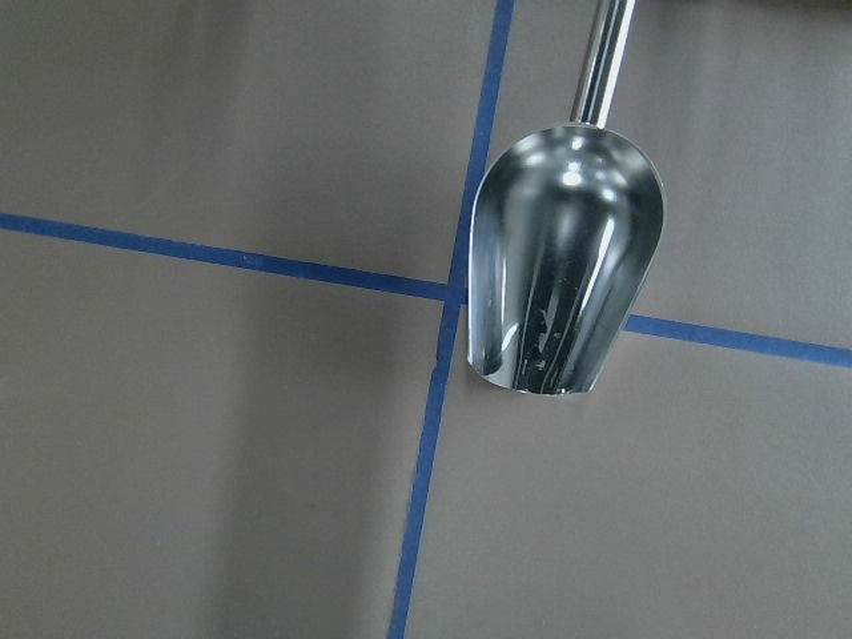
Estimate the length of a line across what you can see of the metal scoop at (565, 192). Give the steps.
Real size ≈ 9.1 cm
Endpoints: (490, 167), (661, 225)
Apparent size = √((661 − 490)² + (225 − 167)²) = 181 px
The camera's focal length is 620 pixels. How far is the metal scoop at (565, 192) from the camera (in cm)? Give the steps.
Distance from the camera = focal length × real size / apparent size = 620 × 9.1 / 181 = 31.2 cm
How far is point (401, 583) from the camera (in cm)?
36.6
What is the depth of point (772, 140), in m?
0.346
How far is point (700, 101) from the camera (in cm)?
34.8
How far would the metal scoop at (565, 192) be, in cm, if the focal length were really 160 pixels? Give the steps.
Distance from the camera = focal length × real size / apparent size = 160 × 9.1 / 181 = 8.0 cm
